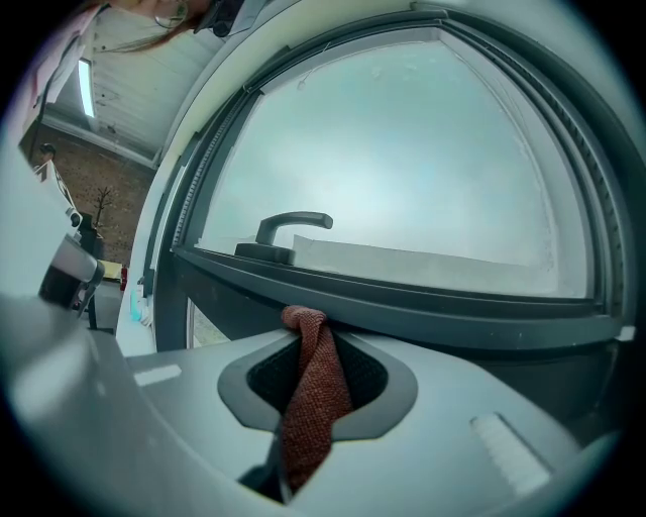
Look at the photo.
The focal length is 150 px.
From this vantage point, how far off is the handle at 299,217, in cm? 17.5
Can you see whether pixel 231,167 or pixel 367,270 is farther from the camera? pixel 231,167
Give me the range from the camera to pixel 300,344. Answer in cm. 8.4
